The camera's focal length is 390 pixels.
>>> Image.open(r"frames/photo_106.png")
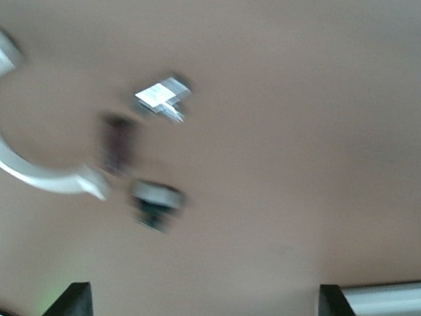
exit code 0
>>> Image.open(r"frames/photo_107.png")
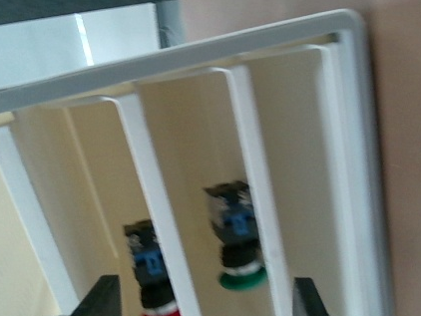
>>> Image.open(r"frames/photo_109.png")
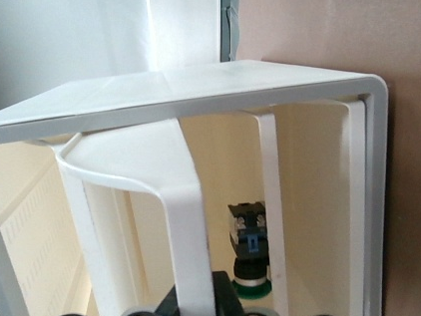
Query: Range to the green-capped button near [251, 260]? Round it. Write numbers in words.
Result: Thirty-three centimetres
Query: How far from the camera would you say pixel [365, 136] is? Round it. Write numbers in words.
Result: Twenty-eight centimetres
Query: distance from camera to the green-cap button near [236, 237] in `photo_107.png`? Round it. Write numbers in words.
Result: Twenty-eight centimetres
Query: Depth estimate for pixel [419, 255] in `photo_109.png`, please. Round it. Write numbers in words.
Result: Twenty-six centimetres
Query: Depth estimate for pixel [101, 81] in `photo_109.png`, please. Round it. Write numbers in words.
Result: Forty-six centimetres
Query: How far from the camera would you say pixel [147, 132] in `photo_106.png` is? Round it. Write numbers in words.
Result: Forty-four centimetres
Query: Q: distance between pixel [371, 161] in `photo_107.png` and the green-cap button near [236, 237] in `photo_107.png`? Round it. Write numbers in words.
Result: Eleven centimetres
